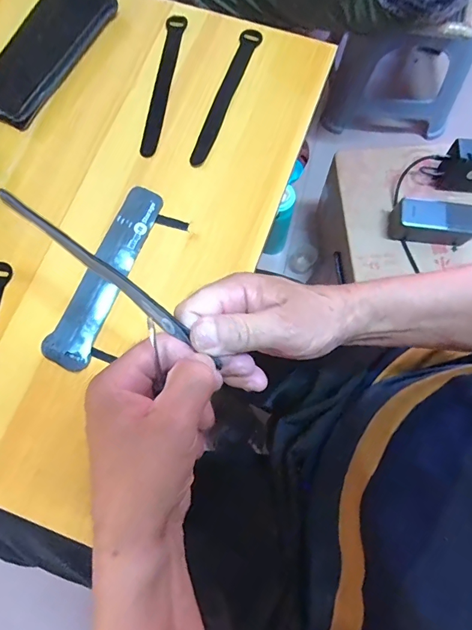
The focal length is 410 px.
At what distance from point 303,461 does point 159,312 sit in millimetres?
260

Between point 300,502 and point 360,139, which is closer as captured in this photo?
point 300,502

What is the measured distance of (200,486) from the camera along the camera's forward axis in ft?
1.371

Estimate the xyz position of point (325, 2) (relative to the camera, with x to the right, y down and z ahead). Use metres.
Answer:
(0.148, -0.513, 0.680)

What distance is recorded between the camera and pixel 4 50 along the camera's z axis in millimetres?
467

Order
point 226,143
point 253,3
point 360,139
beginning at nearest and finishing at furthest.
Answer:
point 226,143 < point 253,3 < point 360,139

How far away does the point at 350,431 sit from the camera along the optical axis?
1.439 feet

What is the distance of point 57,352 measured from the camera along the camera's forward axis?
0.401 meters

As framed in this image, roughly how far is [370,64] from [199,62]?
2.136ft

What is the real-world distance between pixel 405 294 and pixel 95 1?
1.673ft

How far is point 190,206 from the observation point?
1.459ft

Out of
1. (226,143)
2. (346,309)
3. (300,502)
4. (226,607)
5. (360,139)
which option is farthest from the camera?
(360,139)

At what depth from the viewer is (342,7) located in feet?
2.219

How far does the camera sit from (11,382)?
400 millimetres

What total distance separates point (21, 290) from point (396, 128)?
3.222 ft

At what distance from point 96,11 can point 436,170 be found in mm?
582

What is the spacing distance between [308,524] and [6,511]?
0.931 feet

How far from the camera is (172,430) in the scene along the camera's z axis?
0.697 ft

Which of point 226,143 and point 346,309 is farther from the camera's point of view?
point 226,143

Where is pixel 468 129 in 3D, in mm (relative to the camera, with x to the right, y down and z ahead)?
(852, -678, 1514)

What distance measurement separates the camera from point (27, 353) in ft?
1.321

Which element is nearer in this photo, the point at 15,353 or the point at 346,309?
the point at 346,309

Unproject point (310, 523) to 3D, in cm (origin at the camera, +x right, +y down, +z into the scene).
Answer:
(7.4, 20.8, 41.3)
